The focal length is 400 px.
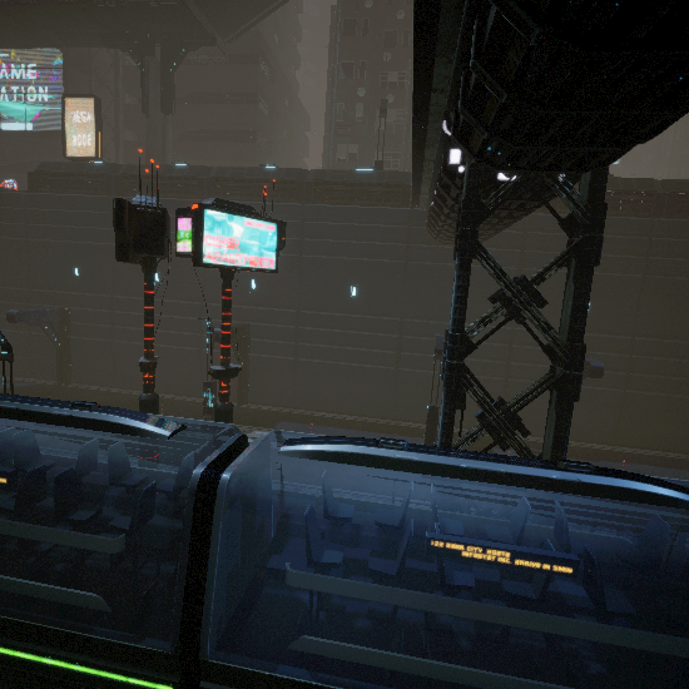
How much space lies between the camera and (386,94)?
3137cm

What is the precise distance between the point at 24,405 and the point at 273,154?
35.4 meters

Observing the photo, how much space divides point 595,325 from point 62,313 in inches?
1226

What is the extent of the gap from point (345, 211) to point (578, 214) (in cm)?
1512

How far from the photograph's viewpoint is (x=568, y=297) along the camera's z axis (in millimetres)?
9216

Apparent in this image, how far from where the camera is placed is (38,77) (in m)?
34.8

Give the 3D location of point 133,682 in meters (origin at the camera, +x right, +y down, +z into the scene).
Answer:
(-3.22, 5.14, 6.24)

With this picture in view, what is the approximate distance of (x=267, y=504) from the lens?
26.4 ft

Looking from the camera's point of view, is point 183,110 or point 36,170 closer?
point 36,170

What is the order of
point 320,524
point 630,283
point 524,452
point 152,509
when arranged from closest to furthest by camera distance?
1. point 152,509
2. point 320,524
3. point 524,452
4. point 630,283

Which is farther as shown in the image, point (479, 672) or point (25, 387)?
point (25, 387)

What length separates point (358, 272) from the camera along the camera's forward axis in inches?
882

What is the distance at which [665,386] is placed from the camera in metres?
20.7

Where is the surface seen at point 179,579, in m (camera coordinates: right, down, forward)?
(-2.43, 3.45, 5.99)

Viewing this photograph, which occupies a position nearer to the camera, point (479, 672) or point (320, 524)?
point (479, 672)

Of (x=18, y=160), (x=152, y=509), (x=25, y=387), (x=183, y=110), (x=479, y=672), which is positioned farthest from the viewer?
(x=18, y=160)

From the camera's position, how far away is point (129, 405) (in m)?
23.0

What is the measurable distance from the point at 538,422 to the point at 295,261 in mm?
16341

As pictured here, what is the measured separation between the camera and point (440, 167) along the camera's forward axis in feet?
37.8

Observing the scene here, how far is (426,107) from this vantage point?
9.74 metres

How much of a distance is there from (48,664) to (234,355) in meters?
17.1

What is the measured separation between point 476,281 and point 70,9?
29.6 meters

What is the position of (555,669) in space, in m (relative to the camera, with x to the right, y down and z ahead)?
(3.63, 5.58, 6.95)
